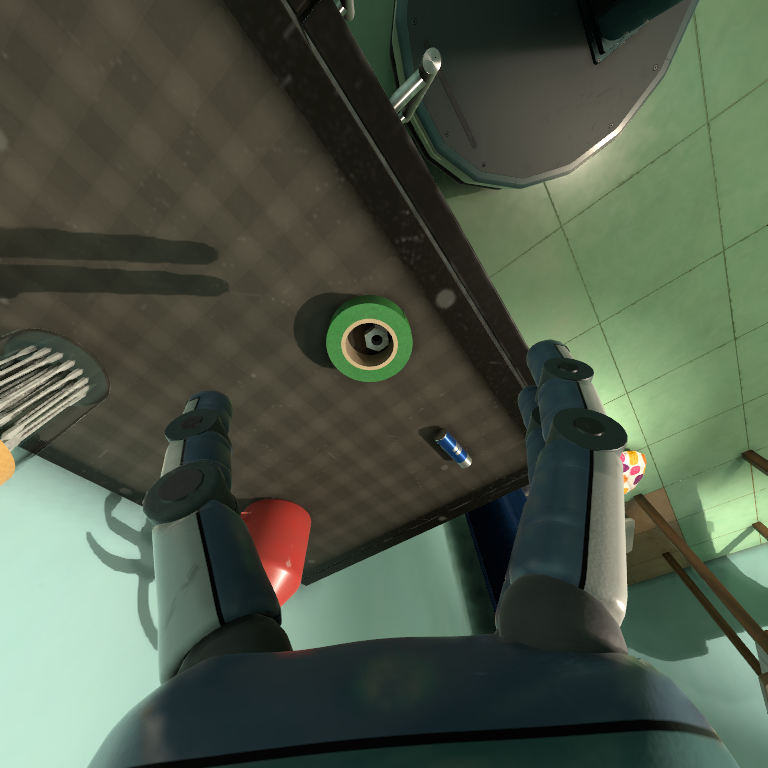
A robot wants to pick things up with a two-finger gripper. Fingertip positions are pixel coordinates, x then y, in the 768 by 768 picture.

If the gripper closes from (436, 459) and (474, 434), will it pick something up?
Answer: Yes

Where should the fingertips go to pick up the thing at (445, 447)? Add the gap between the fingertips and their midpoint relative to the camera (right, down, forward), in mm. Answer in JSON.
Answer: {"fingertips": [[437, 453], [468, 436]], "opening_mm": 36, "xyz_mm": [67, 60, 296]}

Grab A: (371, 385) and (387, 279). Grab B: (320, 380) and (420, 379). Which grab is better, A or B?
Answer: A

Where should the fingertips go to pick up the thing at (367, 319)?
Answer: [[315, 336], [424, 336]]

